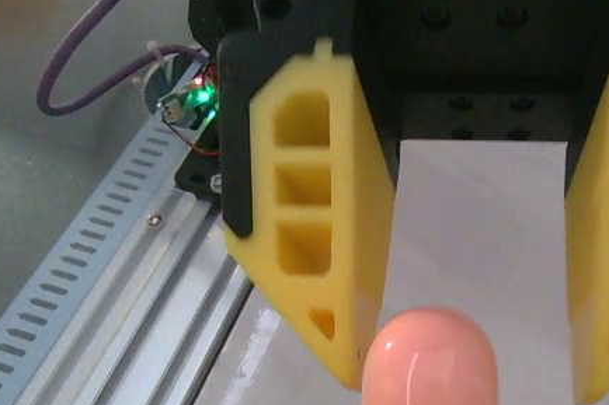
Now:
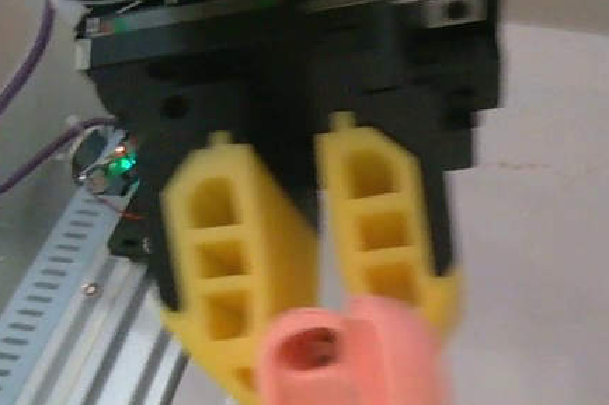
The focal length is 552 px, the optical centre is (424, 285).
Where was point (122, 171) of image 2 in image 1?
[196, 104]
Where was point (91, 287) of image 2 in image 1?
[155, 218]
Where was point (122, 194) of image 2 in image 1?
[194, 128]
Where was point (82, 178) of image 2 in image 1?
[157, 105]
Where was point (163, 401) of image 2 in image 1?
[214, 344]
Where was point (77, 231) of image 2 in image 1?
[145, 159]
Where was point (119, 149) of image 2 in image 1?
[197, 80]
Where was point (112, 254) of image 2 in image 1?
[178, 187]
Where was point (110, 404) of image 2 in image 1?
[161, 338]
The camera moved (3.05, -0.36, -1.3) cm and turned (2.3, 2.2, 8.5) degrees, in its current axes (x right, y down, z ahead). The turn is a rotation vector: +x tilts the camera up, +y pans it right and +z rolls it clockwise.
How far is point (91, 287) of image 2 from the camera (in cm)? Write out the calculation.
Match in image 1: (155, 218)
Lens distortion: small
Without the rotation = (155, 218) rotated by (-2.3, -2.2, -8.5) degrees = (124, 282)
Disparity in x = 124 − 91 = 33 px
Pixels from centre = 124 − 424 = -300 px
Depth = (focal length × move right − pixels from centre × move ahead) / disparity = (552 × 3.05 − (-300) × (-1.3)) / 33 = (1683.6 − 390) / 33 = 1293.6 / 33 = 39.2 cm
